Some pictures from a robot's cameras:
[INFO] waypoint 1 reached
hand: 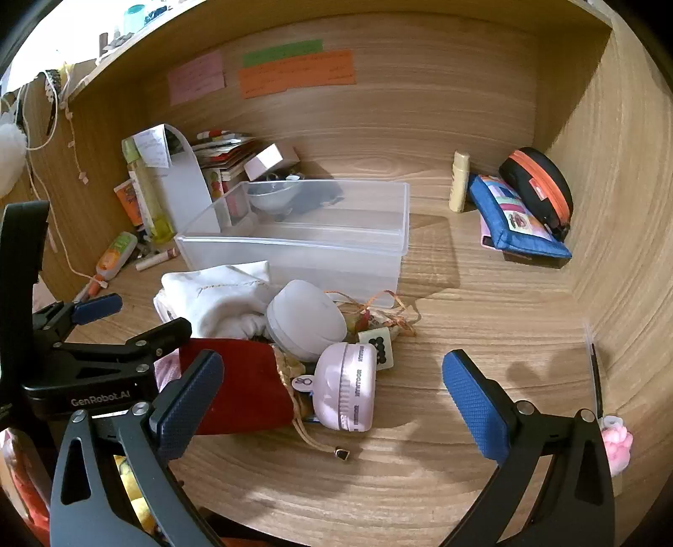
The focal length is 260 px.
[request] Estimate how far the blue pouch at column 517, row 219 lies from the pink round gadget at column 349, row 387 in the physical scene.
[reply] 0.284 metres
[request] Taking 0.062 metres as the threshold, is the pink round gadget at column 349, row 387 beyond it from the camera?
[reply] yes
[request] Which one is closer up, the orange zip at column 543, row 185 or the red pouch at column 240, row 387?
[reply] the red pouch
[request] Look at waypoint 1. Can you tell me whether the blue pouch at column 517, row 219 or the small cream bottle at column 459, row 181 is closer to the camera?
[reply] the blue pouch
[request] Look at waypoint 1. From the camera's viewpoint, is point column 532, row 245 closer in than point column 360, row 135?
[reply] yes
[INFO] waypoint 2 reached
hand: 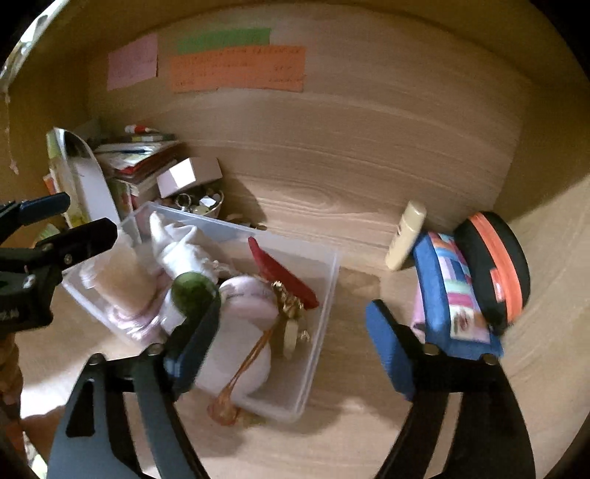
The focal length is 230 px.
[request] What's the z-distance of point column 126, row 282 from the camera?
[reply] 0.164 metres
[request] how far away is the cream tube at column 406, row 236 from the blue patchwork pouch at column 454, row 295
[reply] 0.101 metres
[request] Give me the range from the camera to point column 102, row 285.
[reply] 0.144 metres
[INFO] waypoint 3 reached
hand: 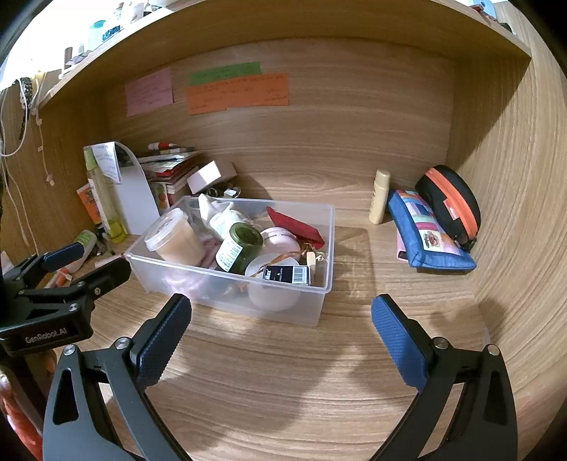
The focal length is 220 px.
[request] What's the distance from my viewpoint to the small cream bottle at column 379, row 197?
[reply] 0.354 metres
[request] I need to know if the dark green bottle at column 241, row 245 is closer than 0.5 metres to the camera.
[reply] yes
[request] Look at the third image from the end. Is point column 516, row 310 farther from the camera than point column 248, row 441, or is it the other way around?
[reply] point column 516, row 310
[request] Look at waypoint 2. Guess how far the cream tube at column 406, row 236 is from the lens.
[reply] 0.267 metres
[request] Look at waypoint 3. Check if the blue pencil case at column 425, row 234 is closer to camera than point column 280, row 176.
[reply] yes
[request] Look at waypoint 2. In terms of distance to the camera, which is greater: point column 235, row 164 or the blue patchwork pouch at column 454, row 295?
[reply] point column 235, row 164
